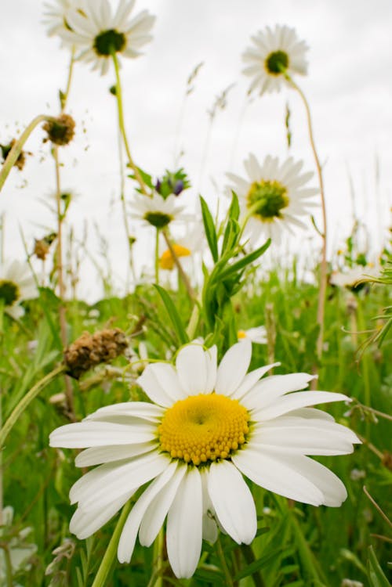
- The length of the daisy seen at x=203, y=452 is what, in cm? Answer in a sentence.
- A ruler laid along the daisy seen at x=203, y=452 would read about 5.2 cm.
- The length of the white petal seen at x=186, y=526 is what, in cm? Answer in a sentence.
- A ruler laid along the white petal seen at x=186, y=526 would read about 1.8 cm.
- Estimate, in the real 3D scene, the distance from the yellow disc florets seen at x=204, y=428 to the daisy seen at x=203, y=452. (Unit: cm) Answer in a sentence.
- A straight line from the yellow disc florets seen at x=204, y=428 to the daisy seen at x=203, y=452 would be 0.4 cm long.
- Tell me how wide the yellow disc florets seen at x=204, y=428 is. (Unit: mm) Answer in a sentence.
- The span of the yellow disc florets seen at x=204, y=428 from edge to edge is 17 mm.
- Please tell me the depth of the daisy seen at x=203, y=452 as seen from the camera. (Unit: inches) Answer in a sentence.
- Seen from the camera, the daisy seen at x=203, y=452 lies at a depth of 5.8 in.
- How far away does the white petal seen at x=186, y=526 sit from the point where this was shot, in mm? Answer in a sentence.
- The white petal seen at x=186, y=526 has a depth from the camera of 134 mm.
